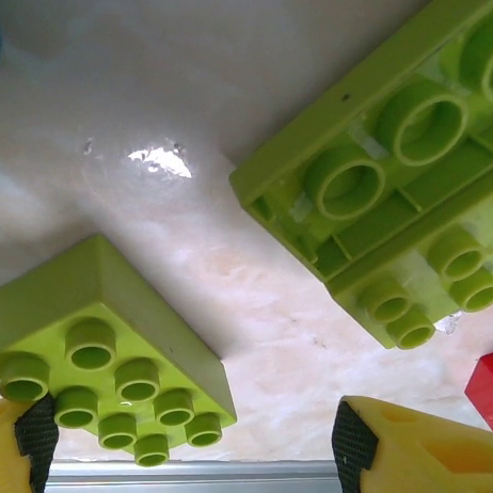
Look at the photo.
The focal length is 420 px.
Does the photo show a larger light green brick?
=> yes
